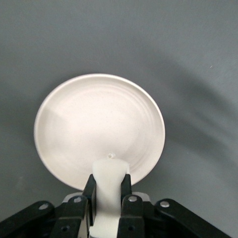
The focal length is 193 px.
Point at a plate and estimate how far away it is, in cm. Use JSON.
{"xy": [98, 126], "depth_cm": 31.4}
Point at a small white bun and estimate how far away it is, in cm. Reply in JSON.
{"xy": [109, 178], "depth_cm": 14.6}
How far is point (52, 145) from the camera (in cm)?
30.8
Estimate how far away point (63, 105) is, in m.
0.293
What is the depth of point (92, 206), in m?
0.131
